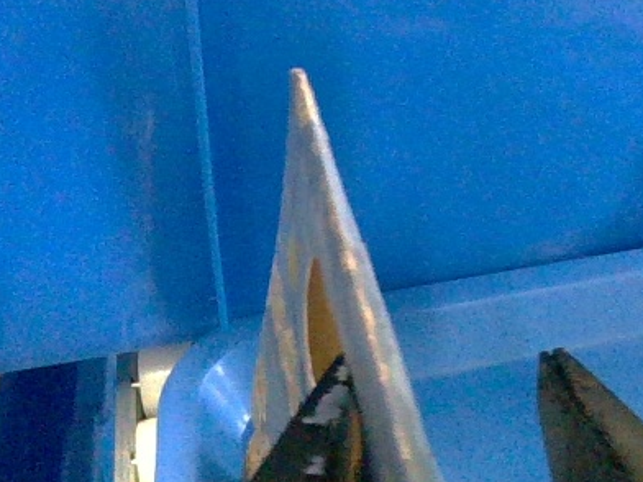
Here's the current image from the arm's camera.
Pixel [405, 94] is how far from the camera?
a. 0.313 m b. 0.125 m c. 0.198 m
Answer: c.
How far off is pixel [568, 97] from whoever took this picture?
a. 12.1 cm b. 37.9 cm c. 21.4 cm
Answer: c.
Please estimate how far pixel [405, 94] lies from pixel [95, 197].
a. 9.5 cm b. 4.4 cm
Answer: a.
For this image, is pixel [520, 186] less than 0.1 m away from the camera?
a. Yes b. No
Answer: b.
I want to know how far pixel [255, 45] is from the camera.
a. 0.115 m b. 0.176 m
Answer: b.
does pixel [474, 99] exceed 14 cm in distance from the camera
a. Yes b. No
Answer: a.
